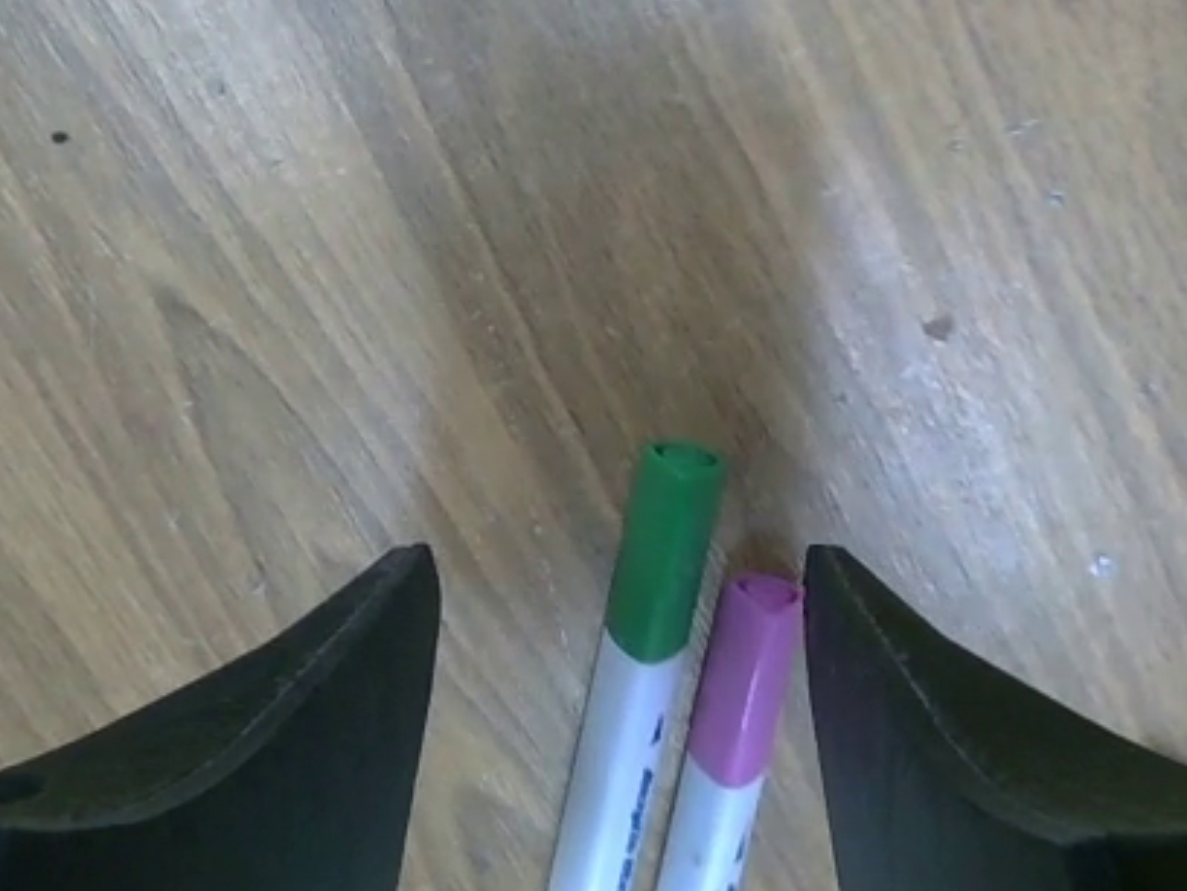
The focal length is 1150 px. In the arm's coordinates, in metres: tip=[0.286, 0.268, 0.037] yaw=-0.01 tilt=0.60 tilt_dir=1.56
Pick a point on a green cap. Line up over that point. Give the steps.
Green cap: at (676, 490)
Spot straight below the gripper: (620, 525)
Error right in the image ≈ 0.008 m
Error up in the image ≈ 0.006 m
Image right, in the arm's axes = (cos(yaw), sin(yaw)) = (cos(-0.01), sin(-0.01)) = (1.000, -0.010)
Image up, in the arm's axes = (-sin(yaw), cos(yaw)) = (0.010, 1.000)
Move = error right × image right + error up × image up = 0.008 × (1.000, -0.010) + 0.006 × (0.010, 1.000) = (0.008, 0.006) m
Target = tip + move = (0.286, 0.268) + (0.008, 0.006) = (0.294, 0.274) m
Distance to move = √(0.008² + 0.006²) = 0.010 m
Lined up before moving (within 0.02 m)? 0.010 < 0.02, so yes
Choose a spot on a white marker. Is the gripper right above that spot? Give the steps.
White marker: at (760, 607)
Spot straight below the gripper: (620, 525)
Error right in the image ≈ 0.020 m
Error up in the image ≈ -0.012 m
Image right, in the arm's axes = (cos(yaw), sin(yaw)) = (cos(-0.01), sin(-0.01)) = (1.000, -0.010)
Image up, in the arm's axes = (-sin(yaw), cos(yaw)) = (0.010, 1.000)
Move = error right × image right + error up × image up = 0.020 × (1.000, -0.010) + (-0.012) × (0.010, 1.000) = (0.020, -0.012) m
Target = tip + move = (0.286, 0.268) + (0.020, -0.012) = (0.306, 0.256) m
Distance to move = √(0.020² + (-0.012)²) = 0.023 m
Lined up (within 0.02 m)? 0.023 ≥ 0.02, so no
